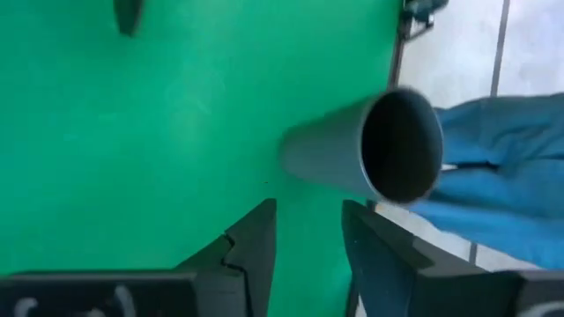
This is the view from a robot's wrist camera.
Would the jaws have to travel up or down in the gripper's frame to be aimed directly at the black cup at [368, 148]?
down

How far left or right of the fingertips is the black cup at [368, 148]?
6.6 cm right

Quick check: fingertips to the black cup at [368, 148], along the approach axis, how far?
15.1 cm

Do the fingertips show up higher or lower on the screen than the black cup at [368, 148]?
lower

